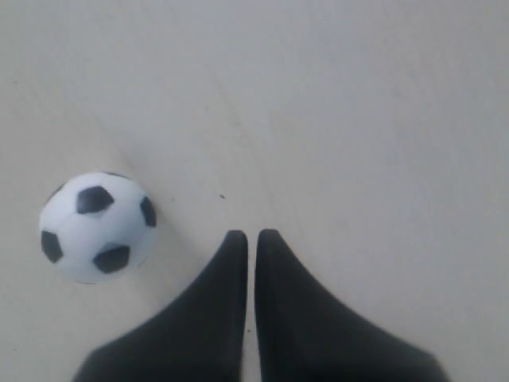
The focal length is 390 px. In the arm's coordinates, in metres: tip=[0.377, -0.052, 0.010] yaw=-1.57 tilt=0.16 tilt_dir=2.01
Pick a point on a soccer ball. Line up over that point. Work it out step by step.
Soccer ball: pixel (98, 227)
Where the gripper would land: (268, 227)
Offset right in the picture ≈ -0.047 m
Offset up in the picture ≈ 0.016 m
Picture right, in the arm's axes = (cos(yaw), sin(yaw)) = (cos(-1.57), sin(-1.57)) = (0.001, -1.000)
Picture up, in the arm's axes = (-sin(yaw), cos(yaw)) = (1.000, 0.001)
Move = offset right · picture right + offset up · picture up = -0.047 · (0.001, -1.000) + 0.016 · (1.000, 0.001) = (0.016, 0.047) m
Goal = tip + move = (0.377, -0.052) + (0.016, 0.047) = (0.393, -0.005) m
Distance to move = √(0.016² + 0.047²) = 0.050 m
Lined up before moving (within 0.02 m)? 0.050 ≥ 0.02, so no
